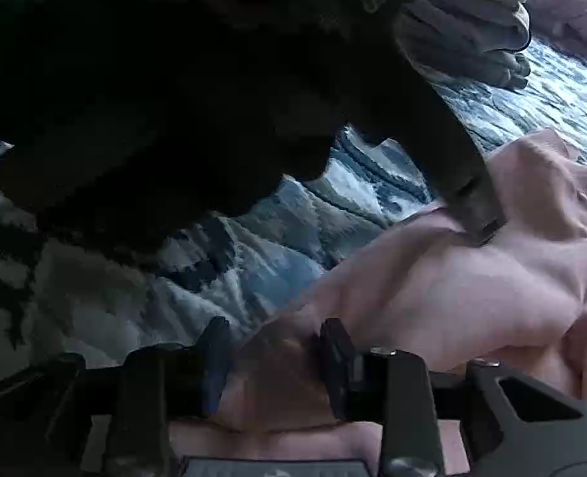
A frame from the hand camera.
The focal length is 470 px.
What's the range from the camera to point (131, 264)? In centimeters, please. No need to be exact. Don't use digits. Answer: Seventeen centimetres
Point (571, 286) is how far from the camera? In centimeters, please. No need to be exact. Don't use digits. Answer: Nineteen centimetres
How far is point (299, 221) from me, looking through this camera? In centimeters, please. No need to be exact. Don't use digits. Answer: Twenty-two centimetres
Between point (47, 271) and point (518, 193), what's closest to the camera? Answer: Point (47, 271)
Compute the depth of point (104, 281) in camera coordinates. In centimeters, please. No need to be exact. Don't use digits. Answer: Seventeen centimetres
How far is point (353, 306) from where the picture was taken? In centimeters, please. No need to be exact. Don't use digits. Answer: Seventeen centimetres
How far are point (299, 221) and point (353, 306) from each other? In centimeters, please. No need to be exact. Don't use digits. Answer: Six centimetres
